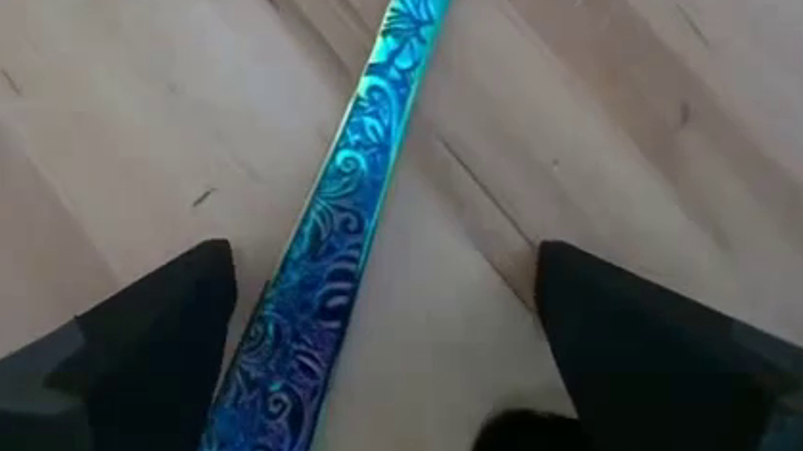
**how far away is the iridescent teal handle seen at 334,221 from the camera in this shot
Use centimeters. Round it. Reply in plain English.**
Roughly 10 cm from the viewpoint.

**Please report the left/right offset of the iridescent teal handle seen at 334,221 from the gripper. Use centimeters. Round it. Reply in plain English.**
From here, 1 cm left.

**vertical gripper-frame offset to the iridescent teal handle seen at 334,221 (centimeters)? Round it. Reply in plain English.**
You need 1 cm up.

